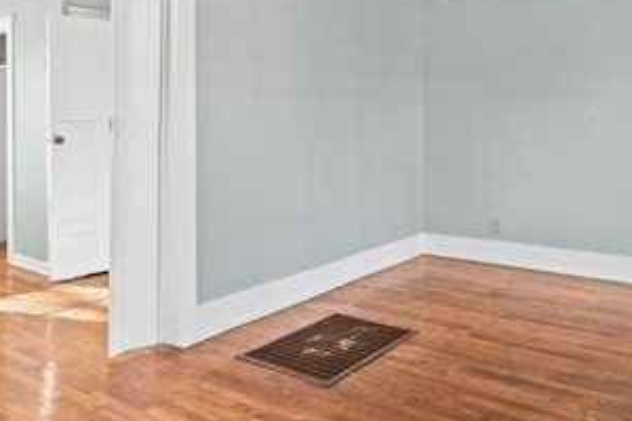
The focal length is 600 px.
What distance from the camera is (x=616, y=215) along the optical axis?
466cm

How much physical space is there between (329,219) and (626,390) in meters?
2.39

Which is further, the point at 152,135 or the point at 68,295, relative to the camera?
the point at 68,295

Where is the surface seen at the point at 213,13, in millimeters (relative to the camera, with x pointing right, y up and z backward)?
(-625, 1225, -3627)

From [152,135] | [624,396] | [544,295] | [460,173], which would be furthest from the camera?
[460,173]

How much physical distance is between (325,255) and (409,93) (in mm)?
1824

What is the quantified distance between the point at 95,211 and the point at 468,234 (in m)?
3.30

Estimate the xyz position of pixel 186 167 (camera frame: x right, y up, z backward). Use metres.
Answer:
(-0.75, 0.27, -3.60)

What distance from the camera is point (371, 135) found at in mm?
5094

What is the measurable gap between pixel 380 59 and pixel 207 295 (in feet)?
8.21

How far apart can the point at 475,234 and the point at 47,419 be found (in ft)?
12.2

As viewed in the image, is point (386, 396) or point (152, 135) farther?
point (152, 135)

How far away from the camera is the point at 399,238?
552 cm

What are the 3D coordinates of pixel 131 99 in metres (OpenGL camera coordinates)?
(-1.06, 0.66, -3.52)

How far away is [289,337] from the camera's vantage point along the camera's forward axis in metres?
3.79

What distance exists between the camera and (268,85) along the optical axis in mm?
4074

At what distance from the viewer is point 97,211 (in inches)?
214

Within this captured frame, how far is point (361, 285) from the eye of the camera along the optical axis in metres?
4.85

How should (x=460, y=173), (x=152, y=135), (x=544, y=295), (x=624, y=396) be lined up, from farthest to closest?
1. (x=460, y=173)
2. (x=544, y=295)
3. (x=152, y=135)
4. (x=624, y=396)

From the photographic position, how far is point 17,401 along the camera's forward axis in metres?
3.10

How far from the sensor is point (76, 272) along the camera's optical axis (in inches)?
210

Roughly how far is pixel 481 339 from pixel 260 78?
7.09ft

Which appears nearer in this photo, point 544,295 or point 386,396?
point 386,396
